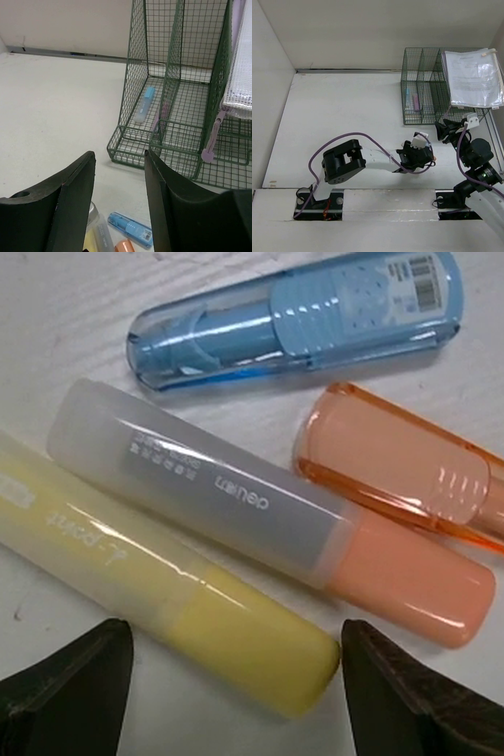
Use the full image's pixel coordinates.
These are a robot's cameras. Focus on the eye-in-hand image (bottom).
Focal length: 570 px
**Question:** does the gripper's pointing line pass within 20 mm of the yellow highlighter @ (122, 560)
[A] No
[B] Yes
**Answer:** [A]

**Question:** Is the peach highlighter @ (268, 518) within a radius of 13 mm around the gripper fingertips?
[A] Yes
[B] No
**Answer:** [B]

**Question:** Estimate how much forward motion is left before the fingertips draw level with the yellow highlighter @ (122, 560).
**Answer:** 8 mm

